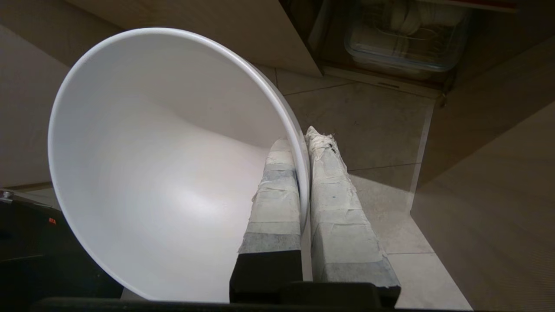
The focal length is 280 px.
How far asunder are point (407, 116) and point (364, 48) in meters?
0.37

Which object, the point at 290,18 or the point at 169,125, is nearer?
the point at 169,125

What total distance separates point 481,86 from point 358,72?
0.45 meters

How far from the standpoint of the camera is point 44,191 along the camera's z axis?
3.458 ft

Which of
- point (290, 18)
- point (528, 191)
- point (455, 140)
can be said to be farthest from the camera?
point (455, 140)

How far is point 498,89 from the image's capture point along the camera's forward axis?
0.51 m

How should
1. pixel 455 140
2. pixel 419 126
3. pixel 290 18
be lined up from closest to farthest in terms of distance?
pixel 290 18 → pixel 455 140 → pixel 419 126

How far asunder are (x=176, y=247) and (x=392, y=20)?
2.706ft

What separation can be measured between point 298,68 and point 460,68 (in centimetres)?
48.1

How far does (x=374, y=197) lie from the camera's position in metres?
1.08

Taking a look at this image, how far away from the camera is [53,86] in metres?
1.00

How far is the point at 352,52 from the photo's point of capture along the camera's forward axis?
2.629 feet

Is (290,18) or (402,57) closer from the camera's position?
(290,18)

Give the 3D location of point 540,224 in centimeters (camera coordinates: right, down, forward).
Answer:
(30.4, 7.7, 32.6)

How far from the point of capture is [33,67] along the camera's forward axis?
92.7 cm

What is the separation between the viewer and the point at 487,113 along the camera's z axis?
0.54 metres

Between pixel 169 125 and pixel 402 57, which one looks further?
pixel 402 57

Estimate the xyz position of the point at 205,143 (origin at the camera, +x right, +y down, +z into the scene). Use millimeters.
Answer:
(-44, -9, 167)

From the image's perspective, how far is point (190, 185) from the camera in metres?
0.17

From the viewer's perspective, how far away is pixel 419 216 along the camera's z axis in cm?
88.6

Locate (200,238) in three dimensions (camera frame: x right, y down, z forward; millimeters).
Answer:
(-45, 45, 159)

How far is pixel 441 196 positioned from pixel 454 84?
1.115ft

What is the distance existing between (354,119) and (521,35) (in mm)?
635
